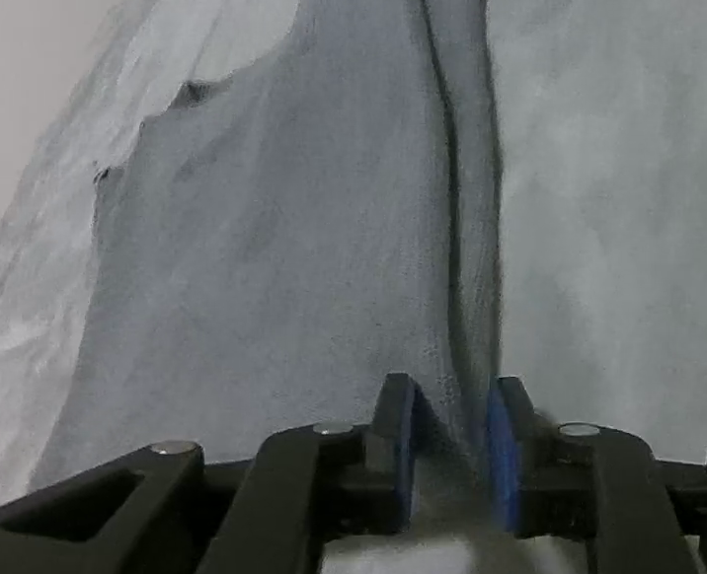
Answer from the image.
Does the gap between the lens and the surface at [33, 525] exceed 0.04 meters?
Yes.

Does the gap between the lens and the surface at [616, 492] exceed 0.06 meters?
Yes.

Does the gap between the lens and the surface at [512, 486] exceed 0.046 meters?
Yes.

